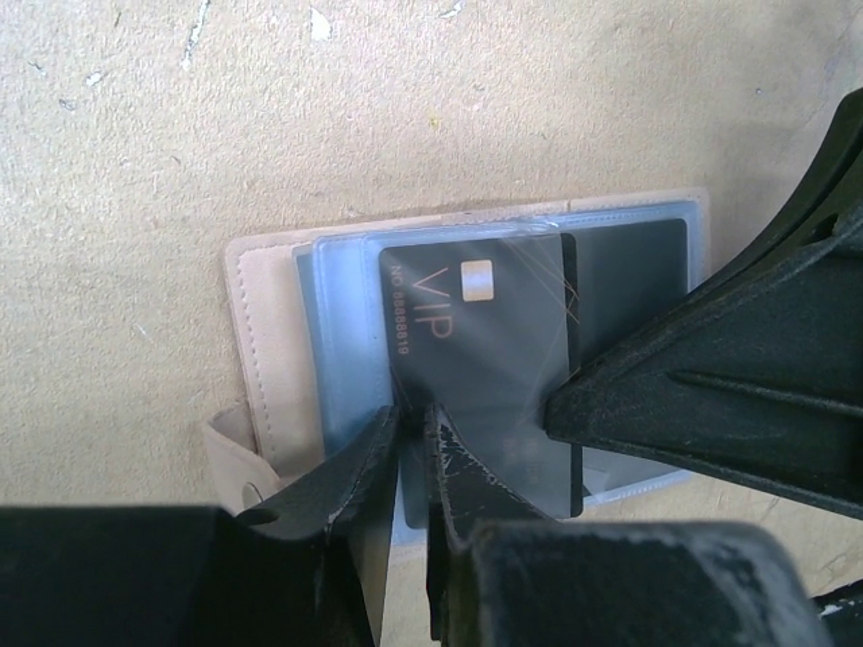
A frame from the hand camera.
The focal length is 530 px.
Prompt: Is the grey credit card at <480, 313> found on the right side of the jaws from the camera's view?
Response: yes

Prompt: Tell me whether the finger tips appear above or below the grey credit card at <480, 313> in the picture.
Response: below

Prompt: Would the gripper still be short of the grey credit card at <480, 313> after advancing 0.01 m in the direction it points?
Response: yes

